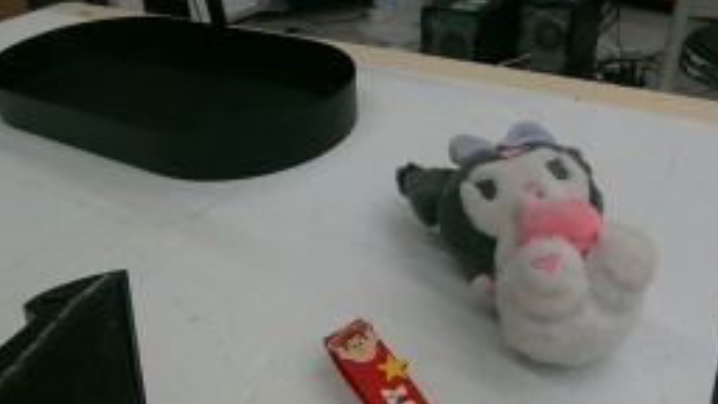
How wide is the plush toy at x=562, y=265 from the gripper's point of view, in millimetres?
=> 60
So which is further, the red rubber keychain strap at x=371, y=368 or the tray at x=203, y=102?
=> tray
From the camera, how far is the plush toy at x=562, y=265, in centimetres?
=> 18.9
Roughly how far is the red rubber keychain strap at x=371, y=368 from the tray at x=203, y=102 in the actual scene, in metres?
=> 0.289
